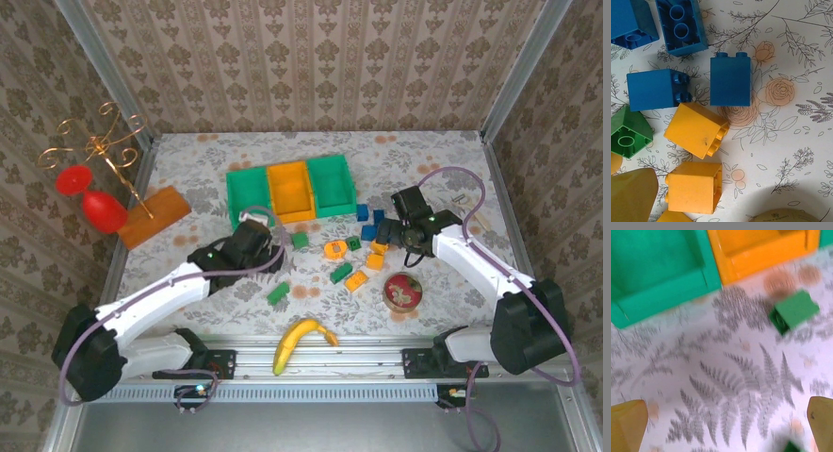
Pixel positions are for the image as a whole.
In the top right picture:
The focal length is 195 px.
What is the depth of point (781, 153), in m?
0.181
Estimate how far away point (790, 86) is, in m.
0.179
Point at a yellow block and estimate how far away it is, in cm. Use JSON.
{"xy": [694, 187], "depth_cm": 15.7}
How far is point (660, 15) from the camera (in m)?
0.164
